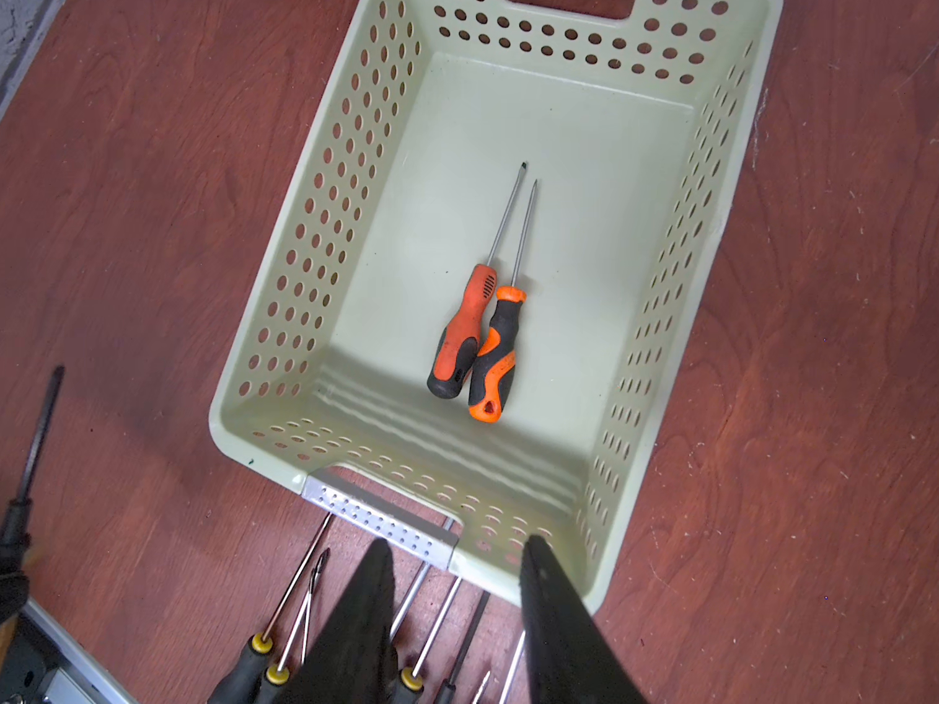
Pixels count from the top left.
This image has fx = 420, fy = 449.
Centering the tool tip on the screwdriver @ (462, 333) calls for a sideways translation of 0.5 centimetres to the right.
